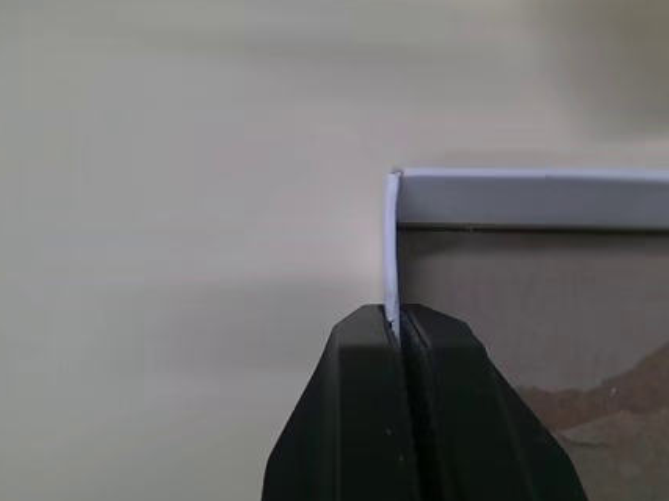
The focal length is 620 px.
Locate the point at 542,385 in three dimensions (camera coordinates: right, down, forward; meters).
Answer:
(0.037, 0.024, 0.107)

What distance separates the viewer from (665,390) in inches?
4.24

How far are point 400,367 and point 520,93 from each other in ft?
0.276

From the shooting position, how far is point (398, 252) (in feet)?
0.375

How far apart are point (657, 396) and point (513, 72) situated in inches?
2.96

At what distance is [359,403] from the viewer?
0.221ft

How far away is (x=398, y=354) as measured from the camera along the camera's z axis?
0.076m

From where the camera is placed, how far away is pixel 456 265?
113 mm

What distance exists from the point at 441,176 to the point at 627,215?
0.038 m

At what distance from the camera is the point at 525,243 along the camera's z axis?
0.116 meters

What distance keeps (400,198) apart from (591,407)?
50mm

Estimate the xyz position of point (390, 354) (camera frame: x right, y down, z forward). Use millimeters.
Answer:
(7, 13, 75)

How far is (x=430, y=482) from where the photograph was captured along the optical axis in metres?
0.062

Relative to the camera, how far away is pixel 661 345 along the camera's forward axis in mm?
111

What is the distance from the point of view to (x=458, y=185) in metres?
0.107

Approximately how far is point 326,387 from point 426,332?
1.6 cm

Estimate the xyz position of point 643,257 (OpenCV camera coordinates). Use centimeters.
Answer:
(5.8, 0.1, 11.6)
